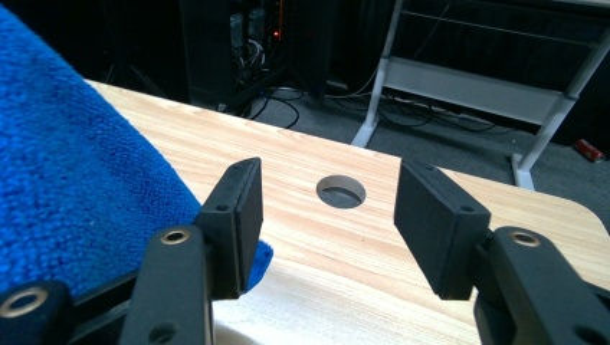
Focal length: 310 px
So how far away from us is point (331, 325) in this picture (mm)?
Estimated at 210 mm.
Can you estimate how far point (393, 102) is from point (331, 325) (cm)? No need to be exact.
Close to 183 cm.
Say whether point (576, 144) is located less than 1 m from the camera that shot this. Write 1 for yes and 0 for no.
0
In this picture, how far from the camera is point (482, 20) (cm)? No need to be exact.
Depth: 148 cm.
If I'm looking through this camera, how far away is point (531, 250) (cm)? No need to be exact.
Estimated at 7 cm.
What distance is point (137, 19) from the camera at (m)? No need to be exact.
Depth: 1.29 m.
